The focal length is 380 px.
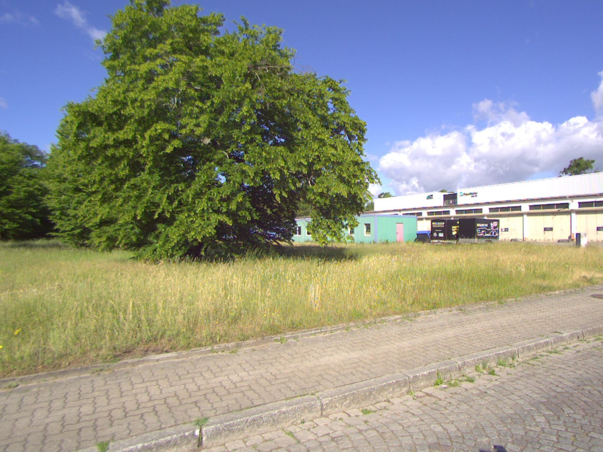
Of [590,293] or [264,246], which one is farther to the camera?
[264,246]

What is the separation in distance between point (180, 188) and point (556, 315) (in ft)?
39.5

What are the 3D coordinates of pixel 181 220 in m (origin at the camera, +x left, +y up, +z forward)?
(4.28, 0.19, 13.70)

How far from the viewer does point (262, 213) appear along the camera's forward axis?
19722 millimetres

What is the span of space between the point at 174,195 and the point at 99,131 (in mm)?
3773

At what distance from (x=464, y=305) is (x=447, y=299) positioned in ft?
0.98

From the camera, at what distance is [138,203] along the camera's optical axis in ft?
48.2

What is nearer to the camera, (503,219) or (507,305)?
(507,305)

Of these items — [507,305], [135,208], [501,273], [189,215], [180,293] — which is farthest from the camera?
[135,208]

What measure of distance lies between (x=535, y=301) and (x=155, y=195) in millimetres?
13133

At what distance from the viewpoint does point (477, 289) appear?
7.88m

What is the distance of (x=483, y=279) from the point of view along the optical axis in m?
8.55

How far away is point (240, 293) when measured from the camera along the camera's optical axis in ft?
22.4

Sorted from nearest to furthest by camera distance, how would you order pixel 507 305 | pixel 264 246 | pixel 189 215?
pixel 507 305 → pixel 189 215 → pixel 264 246

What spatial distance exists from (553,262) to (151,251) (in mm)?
14374

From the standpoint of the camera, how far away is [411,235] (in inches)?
1570

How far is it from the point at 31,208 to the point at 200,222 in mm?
43123

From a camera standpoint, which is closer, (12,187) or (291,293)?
(291,293)

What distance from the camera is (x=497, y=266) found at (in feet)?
33.3

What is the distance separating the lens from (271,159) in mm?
12537

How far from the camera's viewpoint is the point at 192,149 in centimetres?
1675

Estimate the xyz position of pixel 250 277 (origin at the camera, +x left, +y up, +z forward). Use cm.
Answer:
(105, -101, 781)

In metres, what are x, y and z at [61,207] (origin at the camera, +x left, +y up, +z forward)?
(17.02, 1.28, 27.18)
